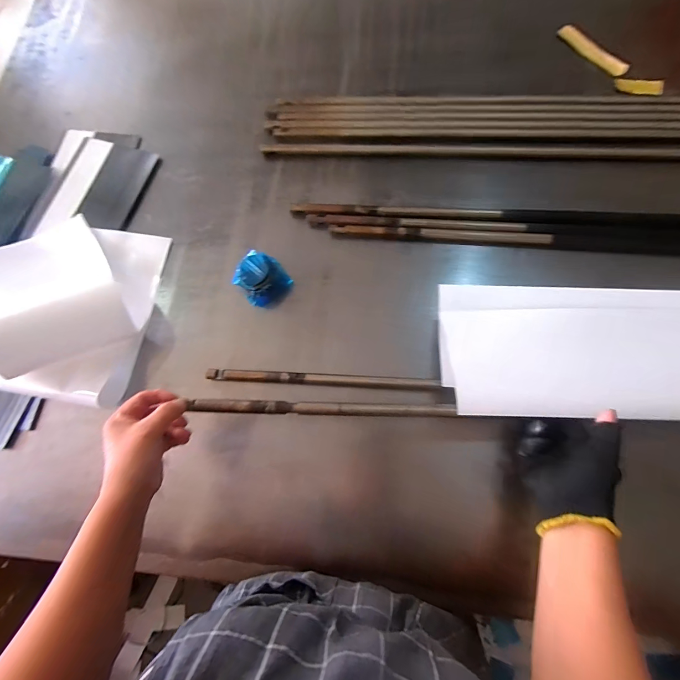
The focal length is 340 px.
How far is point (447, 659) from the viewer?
0.244 meters

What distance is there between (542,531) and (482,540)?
0.144 m

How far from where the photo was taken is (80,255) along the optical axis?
2.587 ft

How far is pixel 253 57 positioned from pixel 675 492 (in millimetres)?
997

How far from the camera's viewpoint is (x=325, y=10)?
697 millimetres

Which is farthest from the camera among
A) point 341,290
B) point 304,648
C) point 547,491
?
point 341,290

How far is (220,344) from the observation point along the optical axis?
0.571 m

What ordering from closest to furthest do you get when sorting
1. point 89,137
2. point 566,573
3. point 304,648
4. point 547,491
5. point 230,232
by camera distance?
point 304,648 → point 566,573 → point 547,491 → point 230,232 → point 89,137

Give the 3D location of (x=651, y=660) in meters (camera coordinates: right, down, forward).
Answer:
(0.880, 0.907, 0.966)

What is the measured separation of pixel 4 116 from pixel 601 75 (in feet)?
3.790

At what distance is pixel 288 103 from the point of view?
24.66 inches

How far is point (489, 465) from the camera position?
0.509 metres

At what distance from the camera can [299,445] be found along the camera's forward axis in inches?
20.03

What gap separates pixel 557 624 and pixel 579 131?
2.277ft

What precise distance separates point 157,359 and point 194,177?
0.335 m

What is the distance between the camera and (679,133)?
541 millimetres

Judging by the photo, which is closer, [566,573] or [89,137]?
[566,573]

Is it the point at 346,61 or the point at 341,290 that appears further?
the point at 346,61

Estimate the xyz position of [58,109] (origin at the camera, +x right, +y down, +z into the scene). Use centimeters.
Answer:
(-58.6, -48.1, 71.2)

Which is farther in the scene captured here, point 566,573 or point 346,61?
point 346,61

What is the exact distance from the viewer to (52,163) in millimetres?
667

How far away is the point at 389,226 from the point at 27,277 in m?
0.742

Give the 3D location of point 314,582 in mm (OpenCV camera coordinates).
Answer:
(-28, 272, 383)
